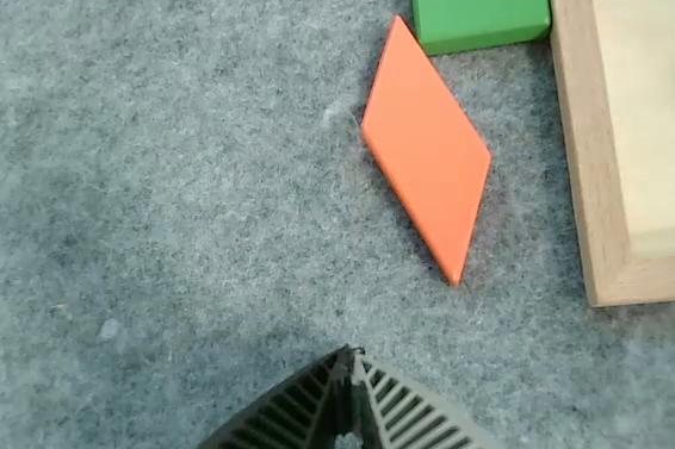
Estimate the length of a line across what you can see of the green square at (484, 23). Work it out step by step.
Real size ≈ 3.5 cm
Opposite edges: (415, 23), (550, 23)
Size in the image = 550 - 415 = 135 px
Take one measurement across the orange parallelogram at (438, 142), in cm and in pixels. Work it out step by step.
Real size ≈ 2.5 cm
Opposite edges: (386, 174), (471, 123)
Size in the image = sqrt((471 - 386)^2 + (174 - 123)^2) = 99 px
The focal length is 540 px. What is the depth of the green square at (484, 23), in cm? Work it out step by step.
Distance = focal length * real size / size in the image = 540 * 3.5 / 135 = 14.0 cm
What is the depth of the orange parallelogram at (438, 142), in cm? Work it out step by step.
Distance = focal length * real size / size in the image = 540 * 2.5 / 99 = 13.6 cm
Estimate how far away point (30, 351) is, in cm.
15.5
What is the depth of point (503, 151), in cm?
14.3
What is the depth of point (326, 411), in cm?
10.9
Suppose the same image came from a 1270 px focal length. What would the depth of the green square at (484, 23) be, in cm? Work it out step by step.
Distance = focal length * real size / size in the image = 1270 * 3.5 / 135 = 32.9 cm
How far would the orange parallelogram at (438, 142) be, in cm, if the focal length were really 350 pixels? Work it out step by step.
Distance = focal length * real size / size in the image = 350 * 2.5 / 99 = 8.8 cm
